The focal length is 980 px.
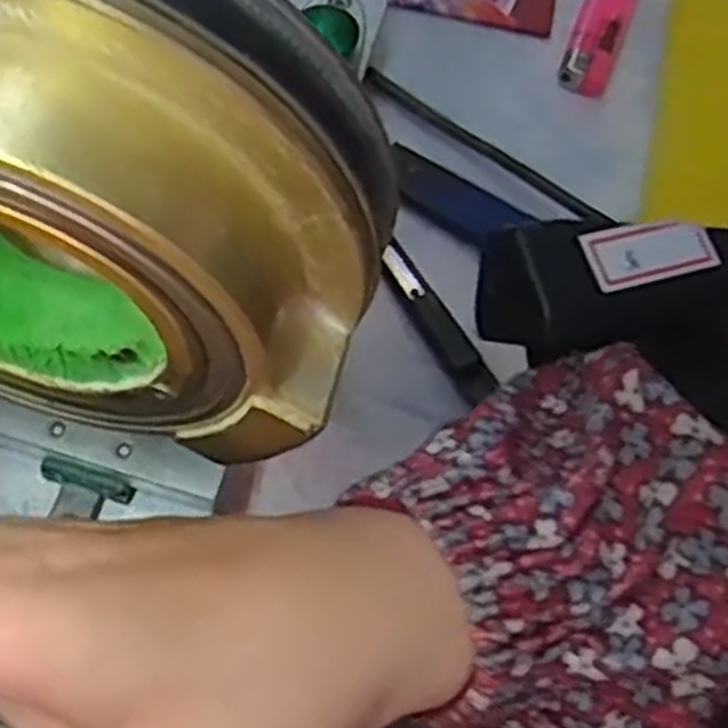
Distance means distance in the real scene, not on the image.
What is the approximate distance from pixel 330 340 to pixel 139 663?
0.219ft

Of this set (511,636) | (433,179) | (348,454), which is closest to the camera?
(511,636)

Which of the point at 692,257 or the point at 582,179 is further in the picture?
the point at 582,179

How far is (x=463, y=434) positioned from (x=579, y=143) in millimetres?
222

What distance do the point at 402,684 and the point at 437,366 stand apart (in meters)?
0.171

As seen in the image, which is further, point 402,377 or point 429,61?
point 429,61

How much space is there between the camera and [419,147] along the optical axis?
15.24 inches

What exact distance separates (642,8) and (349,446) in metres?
0.233

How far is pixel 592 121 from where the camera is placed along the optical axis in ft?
1.316

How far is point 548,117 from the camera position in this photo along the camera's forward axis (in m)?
0.401

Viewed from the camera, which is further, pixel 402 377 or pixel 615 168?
pixel 615 168

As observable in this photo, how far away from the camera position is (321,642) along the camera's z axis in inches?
6.85

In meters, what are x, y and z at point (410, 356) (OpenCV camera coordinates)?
(0.015, -0.003, 0.341)

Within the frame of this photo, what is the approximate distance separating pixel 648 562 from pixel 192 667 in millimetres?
85

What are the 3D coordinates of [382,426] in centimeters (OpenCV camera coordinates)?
(0.6, 2.1, 33.2)

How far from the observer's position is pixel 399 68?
0.396 m

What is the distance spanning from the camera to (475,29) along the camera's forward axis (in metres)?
0.415

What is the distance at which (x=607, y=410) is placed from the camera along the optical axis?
200mm

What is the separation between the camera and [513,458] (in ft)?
0.685

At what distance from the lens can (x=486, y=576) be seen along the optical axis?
0.607 feet

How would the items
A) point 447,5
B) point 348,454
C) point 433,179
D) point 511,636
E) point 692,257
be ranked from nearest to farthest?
point 511,636
point 692,257
point 348,454
point 433,179
point 447,5

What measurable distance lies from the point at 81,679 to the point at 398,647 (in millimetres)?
56

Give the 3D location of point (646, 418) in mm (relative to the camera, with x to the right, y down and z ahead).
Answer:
(54, 10, 200)
